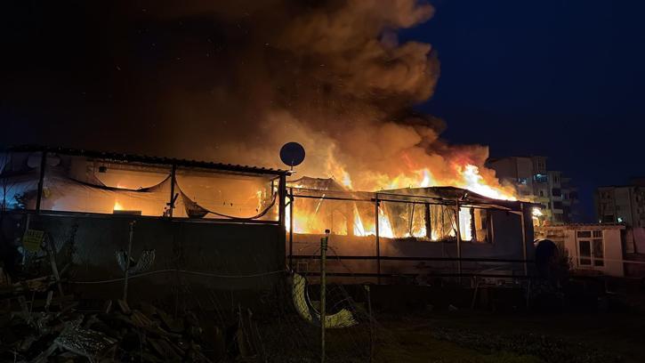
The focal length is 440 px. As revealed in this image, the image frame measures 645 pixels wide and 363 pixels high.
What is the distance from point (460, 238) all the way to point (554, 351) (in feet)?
33.3

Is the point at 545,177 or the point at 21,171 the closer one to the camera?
the point at 21,171

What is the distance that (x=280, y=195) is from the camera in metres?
12.5

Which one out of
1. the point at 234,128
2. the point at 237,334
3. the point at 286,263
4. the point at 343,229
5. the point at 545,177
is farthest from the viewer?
the point at 545,177

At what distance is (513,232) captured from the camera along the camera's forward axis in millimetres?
20562

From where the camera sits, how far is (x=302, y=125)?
1094 inches

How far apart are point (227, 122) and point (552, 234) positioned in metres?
26.0

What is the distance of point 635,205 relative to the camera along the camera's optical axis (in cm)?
6638

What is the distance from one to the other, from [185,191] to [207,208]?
2.72 ft

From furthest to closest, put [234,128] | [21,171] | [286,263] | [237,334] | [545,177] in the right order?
[545,177] → [234,128] → [286,263] → [21,171] → [237,334]

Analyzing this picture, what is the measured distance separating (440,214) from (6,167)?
51.9ft

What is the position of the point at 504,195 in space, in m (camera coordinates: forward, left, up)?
(25.28, -10.56, -0.80)

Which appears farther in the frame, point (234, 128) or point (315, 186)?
point (234, 128)

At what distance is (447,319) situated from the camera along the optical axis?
1250 cm

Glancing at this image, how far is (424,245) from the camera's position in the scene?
18.3m

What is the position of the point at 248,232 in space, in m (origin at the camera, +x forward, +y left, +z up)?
(11.95, 2.02, -1.40)

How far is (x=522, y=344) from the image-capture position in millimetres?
8648

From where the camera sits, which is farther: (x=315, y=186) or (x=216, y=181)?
(x=315, y=186)

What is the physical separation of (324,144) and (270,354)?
21.0m

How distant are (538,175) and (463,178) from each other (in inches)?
2224

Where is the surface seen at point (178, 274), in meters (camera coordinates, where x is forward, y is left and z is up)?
(10.66, 3.52, -2.27)

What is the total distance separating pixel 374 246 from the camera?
1680 cm

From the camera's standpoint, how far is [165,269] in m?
10.8
